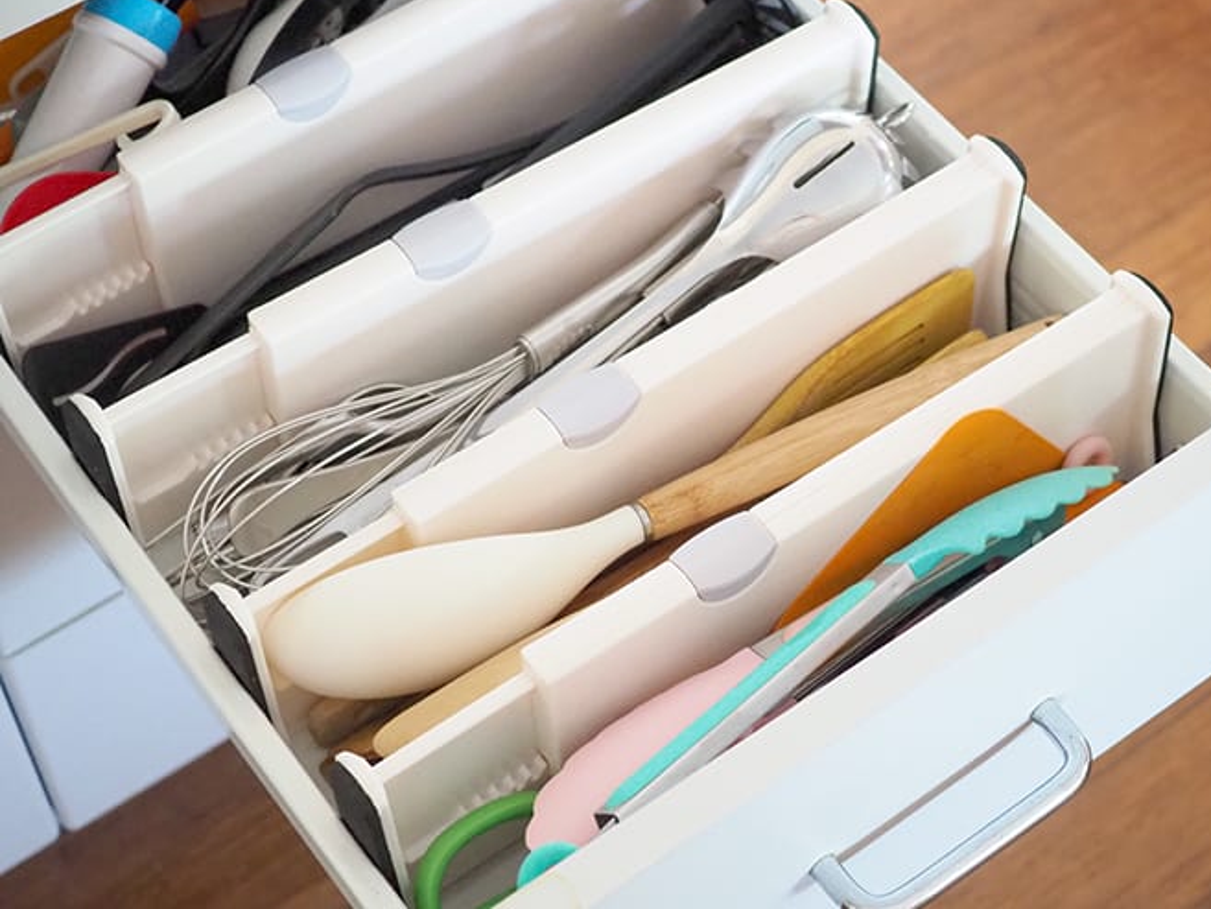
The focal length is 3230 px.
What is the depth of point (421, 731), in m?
1.075
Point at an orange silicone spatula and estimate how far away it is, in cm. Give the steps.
Position in the image: (935, 495)
Edge pixels: (776, 624), (1027, 428)
Apparent size = √((1027 - 776)² + (624 - 428)²) = 318 px
Actual size ≈ 11.1 cm
Distance = focal length · actual size / apparent size = 3230 · 11.1 / 318 = 112.7 cm
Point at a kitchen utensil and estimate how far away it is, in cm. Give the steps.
Position in the image: (544, 565)
Edge pixels: (279, 670), (1047, 321)
Apparent size = √((1047 - 279)² + (670 - 321)²) = 844 px
Actual size ≈ 28.6 cm
Distance = focal length · actual size / apparent size = 3230 · 28.6 / 844 = 109.5 cm
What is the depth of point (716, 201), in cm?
120.6
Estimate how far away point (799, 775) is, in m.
1.003
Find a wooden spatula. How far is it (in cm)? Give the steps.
Position in the image: (876, 353)
Edge pixels: (736, 443), (972, 290)
Apparent size = √((972 - 736)² + (443 - 290)²) = 281 px
Actual size ≈ 10.3 cm
Distance = focal length · actual size / apparent size = 3230 · 10.3 / 281 = 118.4 cm
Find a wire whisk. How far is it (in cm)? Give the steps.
Position in the image: (330, 450)
Edge pixels: (176, 579), (522, 354)
Apparent size = √((522 - 176)² + (579 - 354)²) = 413 px
Actual size ≈ 14.7 cm
Distance = focal length · actual size / apparent size = 3230 · 14.7 / 413 = 115.0 cm
